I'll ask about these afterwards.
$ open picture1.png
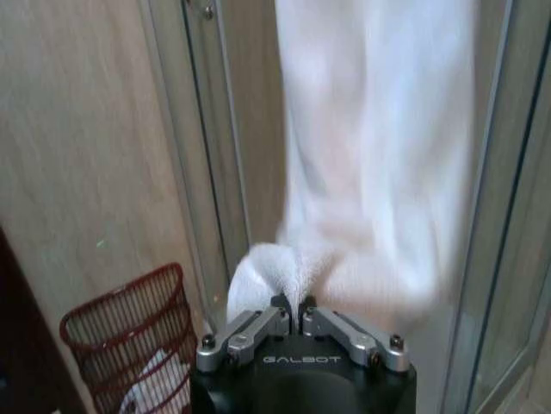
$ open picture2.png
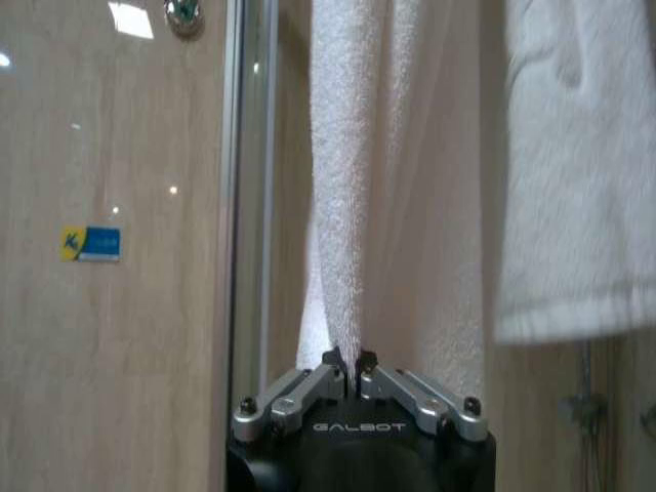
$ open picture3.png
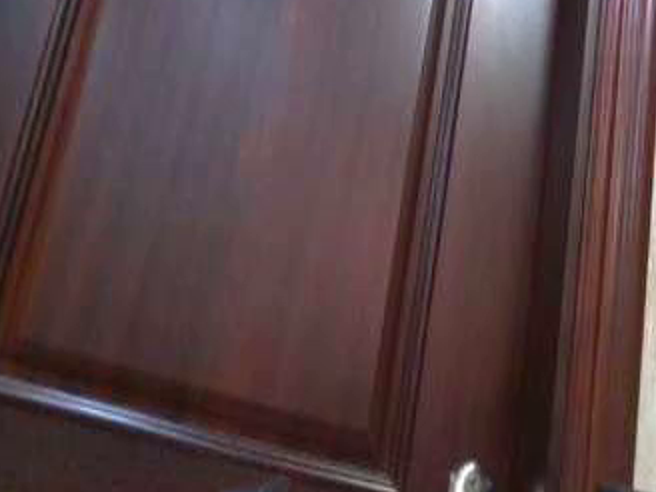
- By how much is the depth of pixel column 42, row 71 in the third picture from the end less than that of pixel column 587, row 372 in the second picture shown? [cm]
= 14.1
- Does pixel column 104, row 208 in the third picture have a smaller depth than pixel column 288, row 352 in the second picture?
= yes
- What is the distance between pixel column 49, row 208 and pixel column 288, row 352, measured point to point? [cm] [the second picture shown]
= 61.8
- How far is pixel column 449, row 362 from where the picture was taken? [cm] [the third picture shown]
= 67.9
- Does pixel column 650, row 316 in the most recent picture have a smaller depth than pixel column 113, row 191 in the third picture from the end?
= yes
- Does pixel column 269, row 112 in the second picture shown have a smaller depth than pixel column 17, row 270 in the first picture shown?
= yes
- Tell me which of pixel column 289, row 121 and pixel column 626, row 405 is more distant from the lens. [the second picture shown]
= pixel column 289, row 121
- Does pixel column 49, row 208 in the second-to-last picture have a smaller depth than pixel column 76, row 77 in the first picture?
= no
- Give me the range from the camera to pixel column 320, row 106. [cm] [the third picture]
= 74.9
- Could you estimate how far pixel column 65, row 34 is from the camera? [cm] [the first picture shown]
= 64.0
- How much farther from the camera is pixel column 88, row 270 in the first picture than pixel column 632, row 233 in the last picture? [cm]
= 18.7
